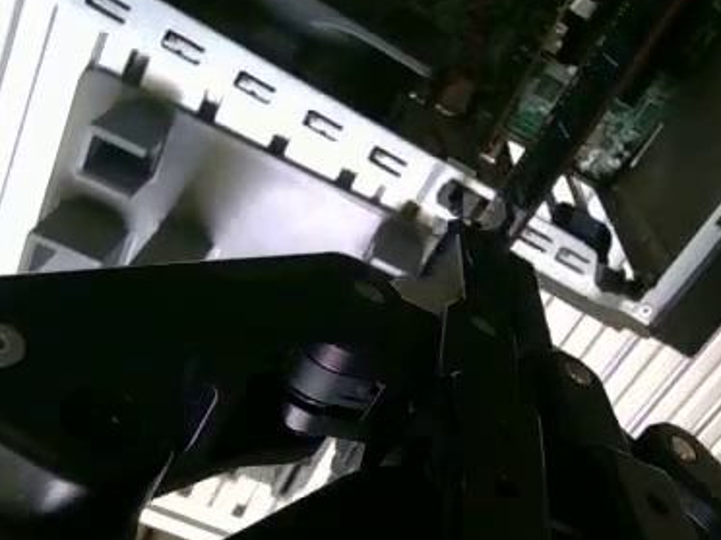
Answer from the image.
| sensor-to-surface at (326, 271) distance | 0.110 m |
| depth gap the surface at (718, 82) vs the surface at (462, 455) | 0.257 m |
| measured depth of the surface at (272, 138) | 0.420 m |
| depth of the surface at (679, 252) | 0.251 m |
